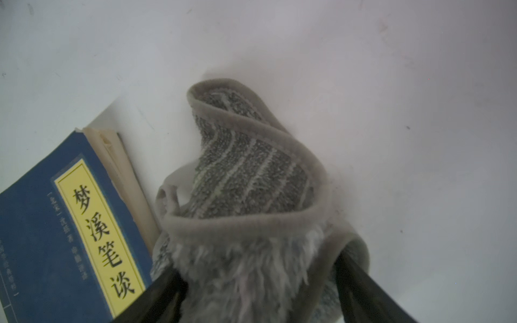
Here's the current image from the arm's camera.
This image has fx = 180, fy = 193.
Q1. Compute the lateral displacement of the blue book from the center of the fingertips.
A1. 11.7 cm to the left, more or less.

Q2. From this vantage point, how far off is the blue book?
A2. I'd estimate 11.5 cm.

